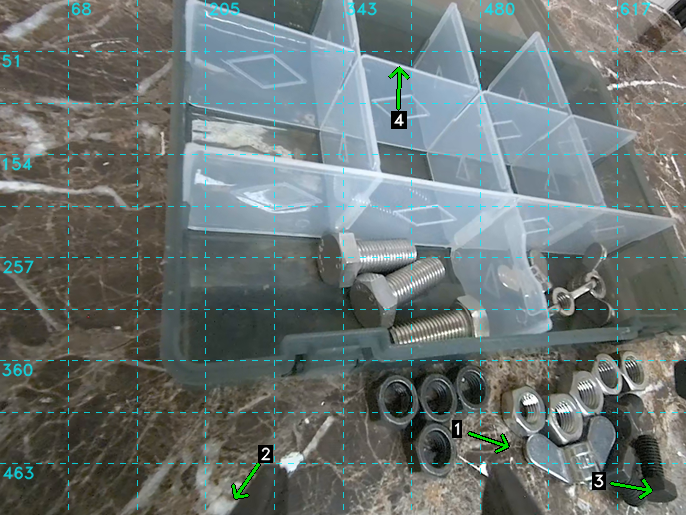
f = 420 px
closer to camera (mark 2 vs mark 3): Mark 2
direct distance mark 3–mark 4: 25.4cm
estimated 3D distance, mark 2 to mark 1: 13.5cm
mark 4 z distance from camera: 20.2cm
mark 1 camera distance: 21.2cm
